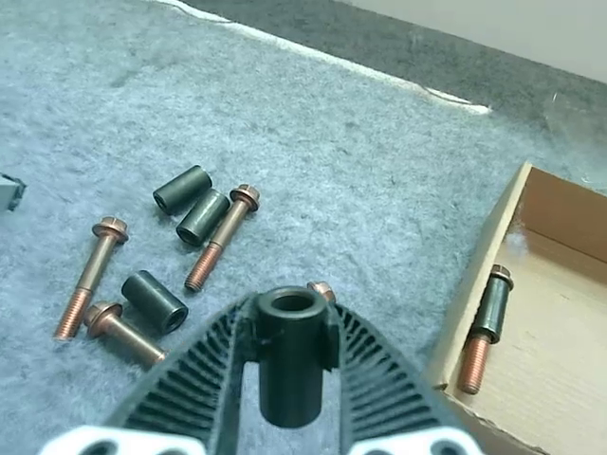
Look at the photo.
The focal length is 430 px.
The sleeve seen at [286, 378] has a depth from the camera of 10.9 centimetres.
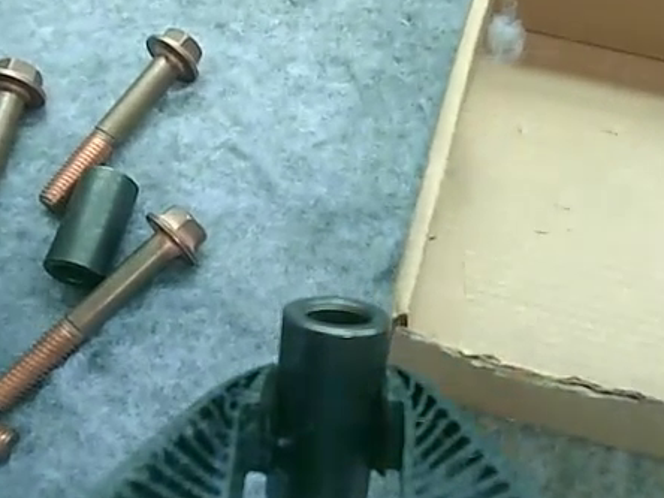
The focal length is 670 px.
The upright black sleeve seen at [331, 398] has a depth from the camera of 11.0 centimetres.
